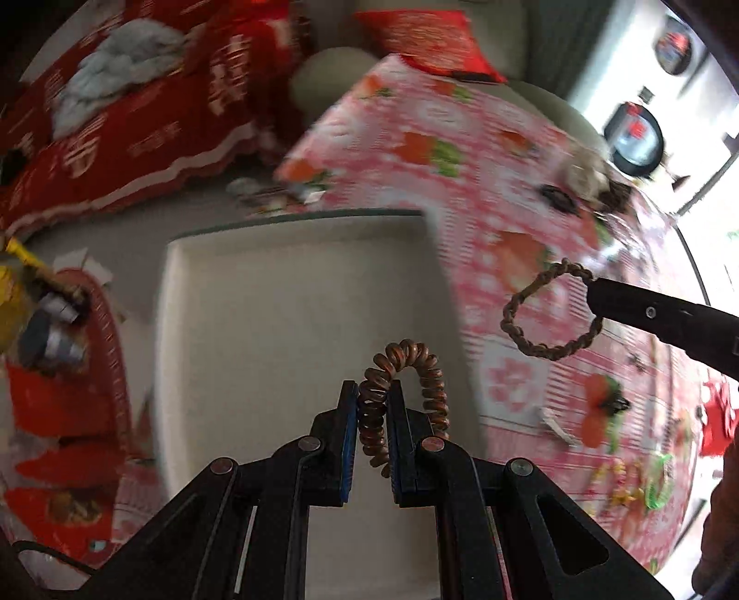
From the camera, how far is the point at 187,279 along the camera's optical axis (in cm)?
20.6

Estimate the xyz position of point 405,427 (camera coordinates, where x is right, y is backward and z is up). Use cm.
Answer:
(1.1, -9.1, -3.8)

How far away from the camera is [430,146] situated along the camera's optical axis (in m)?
0.31

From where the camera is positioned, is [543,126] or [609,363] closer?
[609,363]

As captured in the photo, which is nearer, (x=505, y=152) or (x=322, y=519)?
(x=322, y=519)

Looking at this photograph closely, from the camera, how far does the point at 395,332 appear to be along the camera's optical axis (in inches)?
8.23

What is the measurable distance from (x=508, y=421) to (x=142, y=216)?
132.4 cm

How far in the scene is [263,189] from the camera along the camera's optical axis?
0.27 metres

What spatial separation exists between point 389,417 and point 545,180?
39.8 cm

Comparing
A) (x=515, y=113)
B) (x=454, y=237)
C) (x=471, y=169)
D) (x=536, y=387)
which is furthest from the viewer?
(x=515, y=113)

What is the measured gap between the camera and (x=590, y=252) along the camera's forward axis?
27.9cm

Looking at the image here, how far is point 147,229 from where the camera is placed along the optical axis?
81.8cm

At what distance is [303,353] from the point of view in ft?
0.64

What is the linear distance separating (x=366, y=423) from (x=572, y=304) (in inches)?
10.06

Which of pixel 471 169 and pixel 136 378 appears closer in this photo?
pixel 471 169

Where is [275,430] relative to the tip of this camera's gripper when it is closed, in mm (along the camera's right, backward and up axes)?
(-66, -44, -43)

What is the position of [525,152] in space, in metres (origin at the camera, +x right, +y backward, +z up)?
(0.235, -0.339, 0.250)

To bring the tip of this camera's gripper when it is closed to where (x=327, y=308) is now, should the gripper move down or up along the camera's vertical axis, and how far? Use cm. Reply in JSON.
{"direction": "up", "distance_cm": 4.0}

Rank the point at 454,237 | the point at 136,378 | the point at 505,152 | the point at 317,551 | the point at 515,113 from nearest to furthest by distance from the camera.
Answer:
the point at 317,551
the point at 454,237
the point at 505,152
the point at 515,113
the point at 136,378

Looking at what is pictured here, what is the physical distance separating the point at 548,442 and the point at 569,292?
156 mm

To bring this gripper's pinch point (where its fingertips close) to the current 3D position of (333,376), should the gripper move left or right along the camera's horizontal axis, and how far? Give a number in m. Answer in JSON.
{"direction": "left", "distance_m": 0.026}

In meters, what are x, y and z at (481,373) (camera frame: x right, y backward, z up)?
(0.086, -0.210, -0.046)

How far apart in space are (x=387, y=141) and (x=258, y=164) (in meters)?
0.86

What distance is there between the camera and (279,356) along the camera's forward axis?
0.632 feet

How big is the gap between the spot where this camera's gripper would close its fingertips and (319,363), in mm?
73

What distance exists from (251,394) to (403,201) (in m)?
0.22

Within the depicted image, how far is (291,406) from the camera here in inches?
7.14
